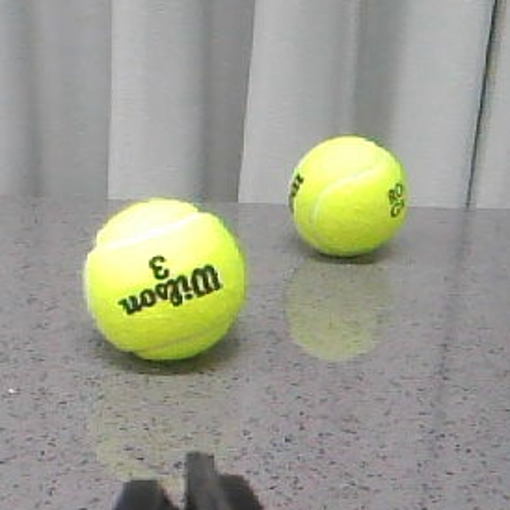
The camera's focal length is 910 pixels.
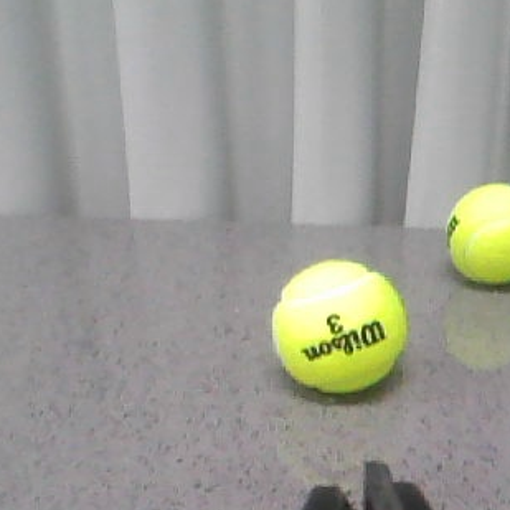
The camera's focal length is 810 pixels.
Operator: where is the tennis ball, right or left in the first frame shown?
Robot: left
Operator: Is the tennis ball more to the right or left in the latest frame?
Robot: right
